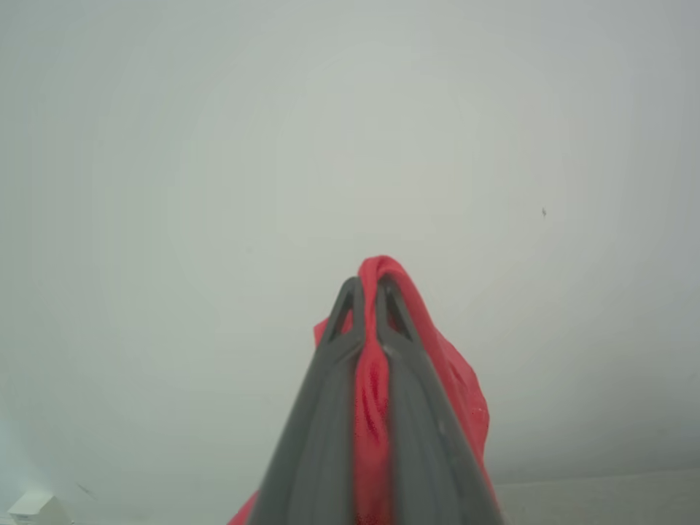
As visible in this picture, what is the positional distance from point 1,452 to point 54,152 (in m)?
0.548

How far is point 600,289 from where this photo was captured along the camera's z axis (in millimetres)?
398

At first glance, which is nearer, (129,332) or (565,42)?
(565,42)

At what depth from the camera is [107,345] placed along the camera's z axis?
54.4 centimetres

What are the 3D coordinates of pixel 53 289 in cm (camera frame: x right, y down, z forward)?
(-44.6, 4.0, 52.7)

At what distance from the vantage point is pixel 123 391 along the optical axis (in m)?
0.570

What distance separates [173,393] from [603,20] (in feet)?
2.338

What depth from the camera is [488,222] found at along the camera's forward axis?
0.396m

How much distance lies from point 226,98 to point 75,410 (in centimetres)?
55.5

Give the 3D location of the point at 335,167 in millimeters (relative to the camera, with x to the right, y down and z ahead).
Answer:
(-17, -109, 405)

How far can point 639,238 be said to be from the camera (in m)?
0.375

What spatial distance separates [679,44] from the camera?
0.313m

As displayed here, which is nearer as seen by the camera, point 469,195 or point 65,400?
point 469,195

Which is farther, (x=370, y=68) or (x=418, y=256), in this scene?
(x=418, y=256)

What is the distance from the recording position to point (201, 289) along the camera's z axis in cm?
48.6

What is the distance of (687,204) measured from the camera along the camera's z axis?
356 millimetres

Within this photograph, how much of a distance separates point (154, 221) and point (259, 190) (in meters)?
0.155

